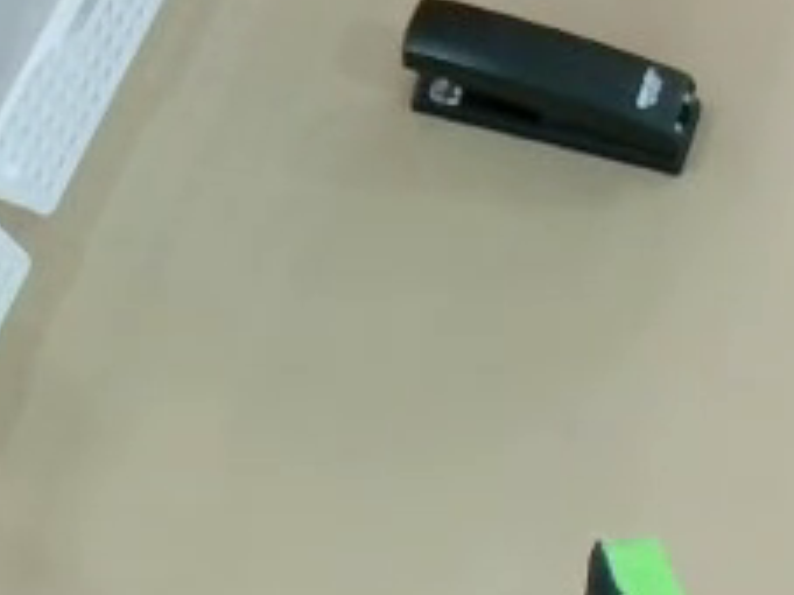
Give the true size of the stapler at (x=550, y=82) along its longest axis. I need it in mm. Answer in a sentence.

I make the stapler at (x=550, y=82) about 116 millimeters.

